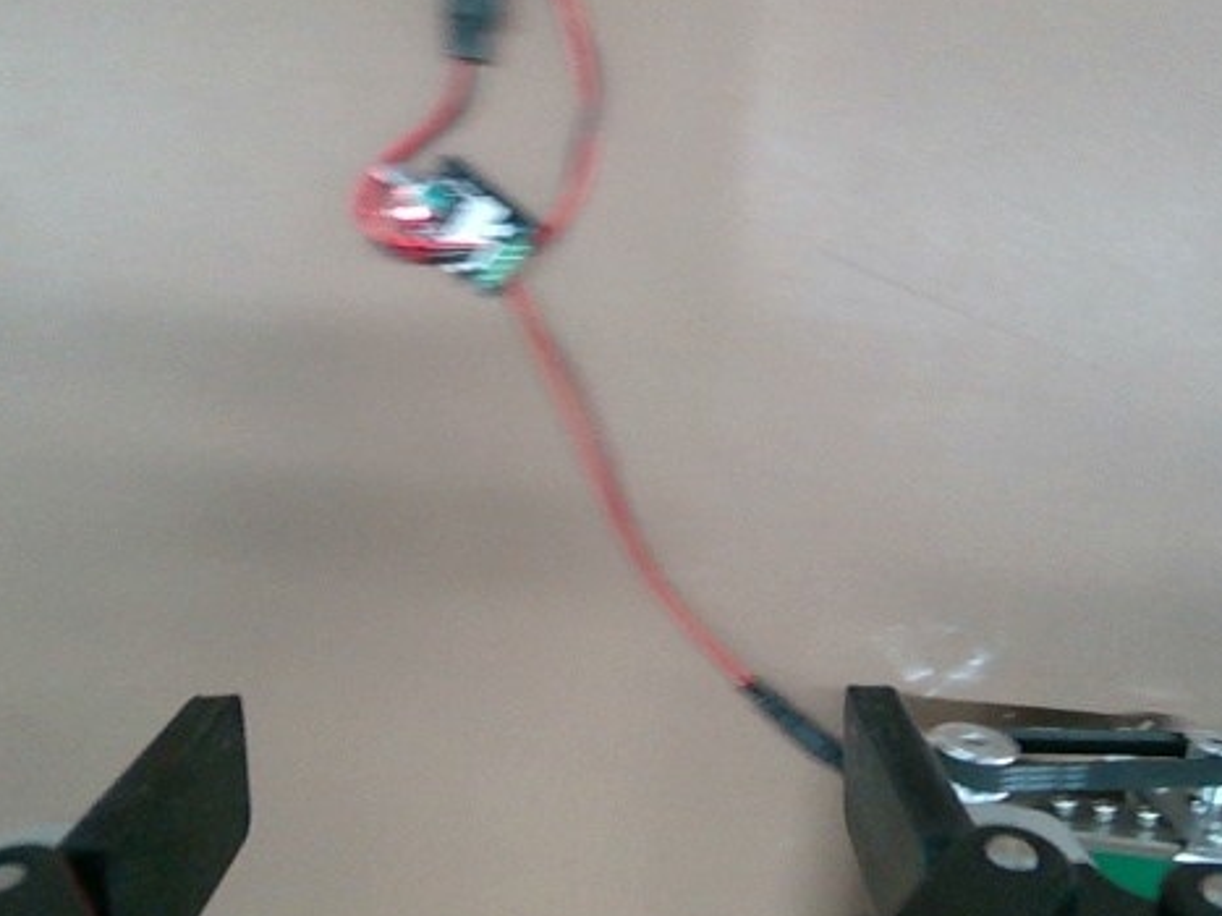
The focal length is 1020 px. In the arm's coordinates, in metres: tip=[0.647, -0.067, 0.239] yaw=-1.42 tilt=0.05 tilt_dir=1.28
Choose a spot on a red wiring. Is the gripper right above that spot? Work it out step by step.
Red wiring: at (563, 383)
Going straight down, the gripper lands at: (616, 442)
Error right in the picture ≈ -0.021 m
Error up in the picture ≈ 0.024 m
Picture right, in the arm's axes = (cos(yaw), sin(yaw)) = (cos(-1.42), sin(-1.42)) = (0.150, -0.989)
Picture up, in the arm's axes = (-sin(yaw), cos(yaw)) = (0.989, 0.150)
Move = error right * picture right + error up * picture up = -0.021 * (0.150, -0.989) + 0.024 * (0.989, 0.150) = (0.021, 0.024) m
Goal = tip + move = (0.647, -0.067) + (0.021, 0.024) = (0.668, -0.043) m
Length of the move = sqrt(0.021^2 + 0.024^2) = 0.032 m
Lined up (within 0.02 m)? 0.032 >= 0.02, so no
